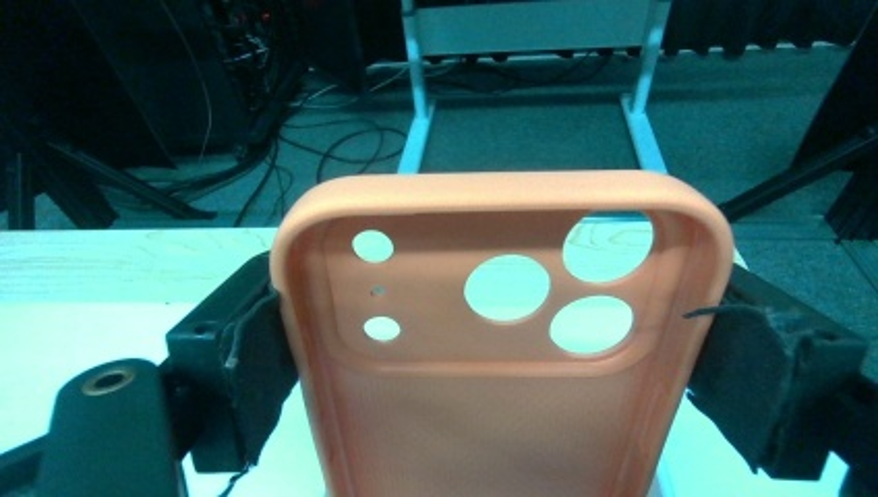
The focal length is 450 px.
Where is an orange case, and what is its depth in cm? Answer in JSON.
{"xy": [458, 408], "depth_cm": 9.6}
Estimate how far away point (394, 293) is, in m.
0.085
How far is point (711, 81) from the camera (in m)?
1.737
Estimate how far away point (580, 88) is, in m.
1.778
